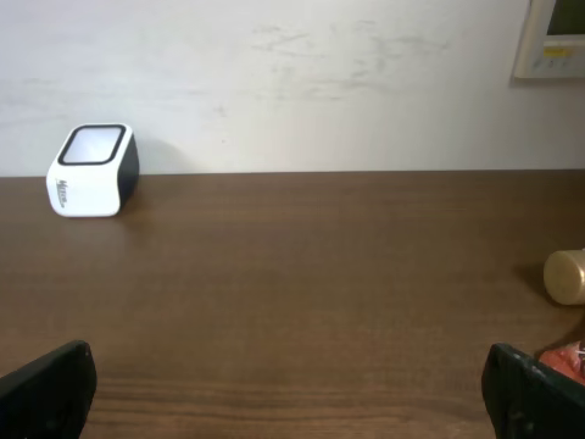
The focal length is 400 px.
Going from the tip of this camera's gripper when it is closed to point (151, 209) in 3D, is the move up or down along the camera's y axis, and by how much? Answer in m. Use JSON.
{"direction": "up", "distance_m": 0.048}

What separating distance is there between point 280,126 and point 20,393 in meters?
0.558

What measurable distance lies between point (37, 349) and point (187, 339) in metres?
0.122

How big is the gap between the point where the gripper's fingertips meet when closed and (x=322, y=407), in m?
0.202

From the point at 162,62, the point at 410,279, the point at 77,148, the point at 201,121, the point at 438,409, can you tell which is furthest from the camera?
the point at 201,121

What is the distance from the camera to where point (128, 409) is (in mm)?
271

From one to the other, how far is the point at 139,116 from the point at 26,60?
16.6 cm

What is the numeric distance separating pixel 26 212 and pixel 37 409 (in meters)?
0.547

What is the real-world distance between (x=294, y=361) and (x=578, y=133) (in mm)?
589

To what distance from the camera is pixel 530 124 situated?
0.604m

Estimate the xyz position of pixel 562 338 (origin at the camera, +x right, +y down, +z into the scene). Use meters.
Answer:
(0.221, 0.097, 0.324)

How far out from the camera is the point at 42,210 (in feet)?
1.734

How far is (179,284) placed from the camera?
388mm

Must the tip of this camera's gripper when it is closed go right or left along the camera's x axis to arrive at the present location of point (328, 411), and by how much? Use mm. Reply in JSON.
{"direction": "right", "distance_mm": 26}

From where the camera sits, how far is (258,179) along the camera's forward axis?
607 millimetres

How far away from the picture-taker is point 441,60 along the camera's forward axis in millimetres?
556

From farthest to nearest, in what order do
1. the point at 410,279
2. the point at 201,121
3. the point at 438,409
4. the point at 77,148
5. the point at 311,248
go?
1. the point at 201,121
2. the point at 77,148
3. the point at 311,248
4. the point at 410,279
5. the point at 438,409

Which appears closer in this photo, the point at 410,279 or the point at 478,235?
the point at 410,279

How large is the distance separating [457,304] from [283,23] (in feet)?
1.356

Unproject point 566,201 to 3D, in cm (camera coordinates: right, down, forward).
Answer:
(37.0, -2.4, 53.6)

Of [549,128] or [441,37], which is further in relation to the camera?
[549,128]

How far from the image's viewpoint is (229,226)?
0.488 meters

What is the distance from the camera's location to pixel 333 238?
460 millimetres

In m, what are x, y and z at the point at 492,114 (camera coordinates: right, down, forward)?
(0.302, -0.159, 0.595)

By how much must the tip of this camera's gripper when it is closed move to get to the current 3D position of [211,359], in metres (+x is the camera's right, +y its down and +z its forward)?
(-0.062, 0.075, 0.214)

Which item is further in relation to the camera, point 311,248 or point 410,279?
point 311,248

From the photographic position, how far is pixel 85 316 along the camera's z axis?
0.351m
